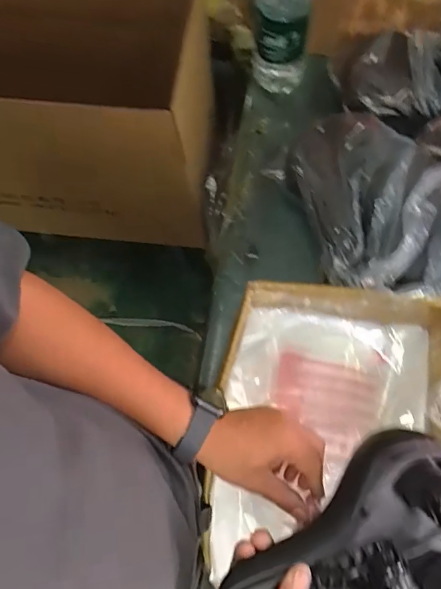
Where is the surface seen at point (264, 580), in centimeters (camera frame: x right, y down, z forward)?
(3.6, 23.6, 37.6)

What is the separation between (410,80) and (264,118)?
268 millimetres

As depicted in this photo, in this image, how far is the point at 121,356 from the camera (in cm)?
44.1

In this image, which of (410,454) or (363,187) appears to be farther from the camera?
(363,187)

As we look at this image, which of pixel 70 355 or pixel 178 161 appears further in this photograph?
pixel 178 161

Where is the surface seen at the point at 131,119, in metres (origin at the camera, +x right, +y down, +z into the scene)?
(-0.135, -0.267, 0.694)

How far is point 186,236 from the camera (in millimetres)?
1093

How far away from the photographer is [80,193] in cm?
97.0

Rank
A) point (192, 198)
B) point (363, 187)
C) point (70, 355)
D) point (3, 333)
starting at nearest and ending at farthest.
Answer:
point (3, 333) → point (70, 355) → point (363, 187) → point (192, 198)

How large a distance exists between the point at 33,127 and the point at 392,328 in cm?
70.8

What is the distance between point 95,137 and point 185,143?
15.7 centimetres

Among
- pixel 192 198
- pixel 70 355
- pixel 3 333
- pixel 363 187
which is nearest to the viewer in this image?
pixel 3 333

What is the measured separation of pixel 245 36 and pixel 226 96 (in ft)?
0.87

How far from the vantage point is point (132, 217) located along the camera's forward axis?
1031 mm

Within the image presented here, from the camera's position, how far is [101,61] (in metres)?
1.06

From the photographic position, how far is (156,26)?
2.786 feet

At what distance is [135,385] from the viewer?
0.44 meters

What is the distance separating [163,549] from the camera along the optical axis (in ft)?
1.24

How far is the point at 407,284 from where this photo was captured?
54.2 cm

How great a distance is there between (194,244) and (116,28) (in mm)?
486

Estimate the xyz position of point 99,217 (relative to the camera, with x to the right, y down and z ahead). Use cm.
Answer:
(-27.6, -17.7, 105.2)

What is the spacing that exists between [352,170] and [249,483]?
0.45 metres
